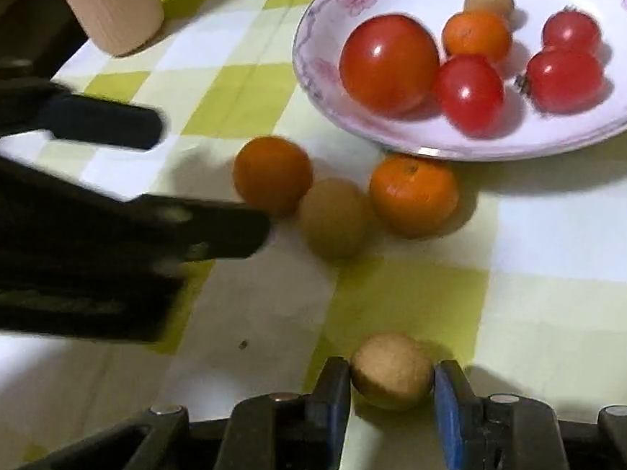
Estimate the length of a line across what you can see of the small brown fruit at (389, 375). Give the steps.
True span ≈ 2.2 cm
Edges: (377, 409), (404, 334)
Span in the image = √((404 − 377)² + (409 − 334)²) = 80 px
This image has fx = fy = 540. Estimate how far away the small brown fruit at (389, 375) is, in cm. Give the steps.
Depth = focal length × true span ÷ span in the image = 540 × 2.2 ÷ 80 = 14.8 cm
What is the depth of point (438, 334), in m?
0.179
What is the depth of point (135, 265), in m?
0.117
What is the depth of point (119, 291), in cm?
11.3
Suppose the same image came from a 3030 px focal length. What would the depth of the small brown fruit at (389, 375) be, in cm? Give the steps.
Depth = focal length × true span ÷ span in the image = 3030 × 2.2 ÷ 80 = 83.3 cm
